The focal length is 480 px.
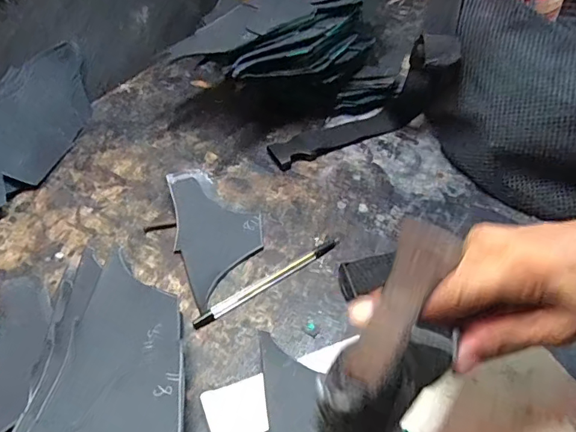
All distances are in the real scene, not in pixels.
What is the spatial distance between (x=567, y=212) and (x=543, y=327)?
232mm

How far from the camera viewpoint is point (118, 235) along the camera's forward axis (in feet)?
1.473

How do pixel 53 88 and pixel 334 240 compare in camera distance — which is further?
pixel 53 88

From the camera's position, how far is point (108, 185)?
49.9 cm

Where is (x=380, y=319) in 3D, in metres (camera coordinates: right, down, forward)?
(0.037, 0.042, 0.203)

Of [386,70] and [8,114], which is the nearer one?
[8,114]

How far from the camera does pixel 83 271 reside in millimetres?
392

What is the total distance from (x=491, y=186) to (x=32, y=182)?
461 mm

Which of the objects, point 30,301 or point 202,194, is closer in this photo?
point 30,301

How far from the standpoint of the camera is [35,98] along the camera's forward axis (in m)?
0.535

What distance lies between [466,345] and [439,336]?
0.017 metres

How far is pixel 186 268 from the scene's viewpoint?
16.50 inches

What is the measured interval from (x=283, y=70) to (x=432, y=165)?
18.0cm

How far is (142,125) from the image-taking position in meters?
0.573

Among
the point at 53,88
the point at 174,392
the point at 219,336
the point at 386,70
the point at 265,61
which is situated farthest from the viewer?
the point at 386,70

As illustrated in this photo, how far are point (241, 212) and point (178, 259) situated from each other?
76 millimetres

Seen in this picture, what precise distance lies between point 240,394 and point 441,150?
32.8 centimetres

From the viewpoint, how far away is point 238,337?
1.214 feet

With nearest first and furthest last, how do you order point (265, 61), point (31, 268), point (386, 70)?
point (31, 268) → point (265, 61) → point (386, 70)

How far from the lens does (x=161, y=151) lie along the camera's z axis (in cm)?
53.4

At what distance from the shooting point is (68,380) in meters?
0.307

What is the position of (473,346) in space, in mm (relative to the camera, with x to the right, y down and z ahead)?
(87, 62, 238)

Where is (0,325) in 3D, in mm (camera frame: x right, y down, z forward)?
(-230, 88, 375)
